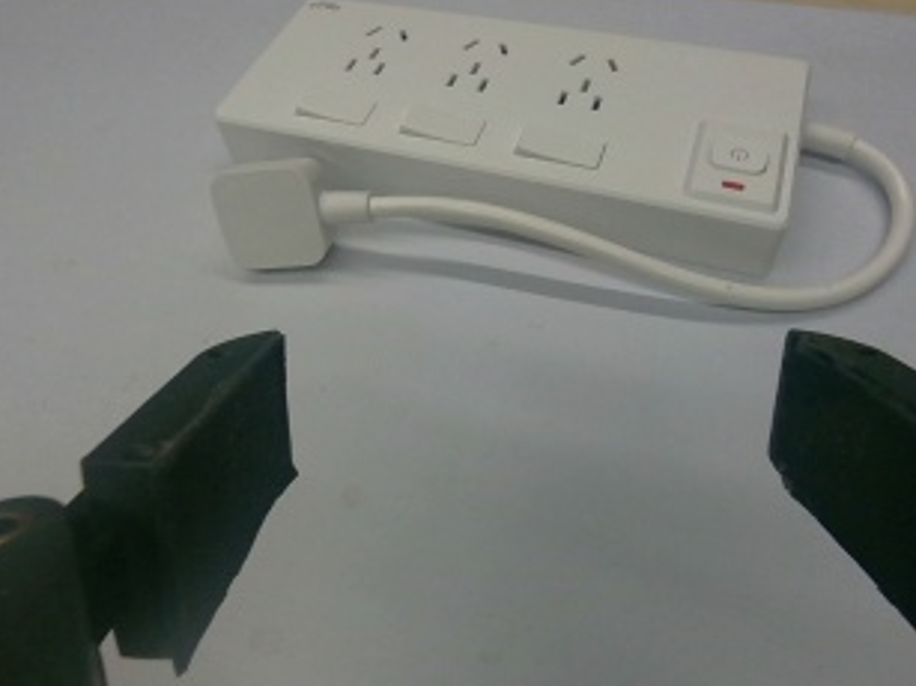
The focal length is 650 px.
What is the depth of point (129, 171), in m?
0.275
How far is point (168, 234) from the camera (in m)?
0.253
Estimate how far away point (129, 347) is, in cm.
22.4
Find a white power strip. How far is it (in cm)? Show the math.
Position in the image: (622, 135)
Endpoints: (223, 133), (801, 141)
Span in the image = sqrt((801 - 223)**2 + (141 - 133)**2) = 578 px
Real span ~ 21.4 cm
Distance = focal length * real span / span in the image = 650 * 21.4 / 578 = 24.1 cm
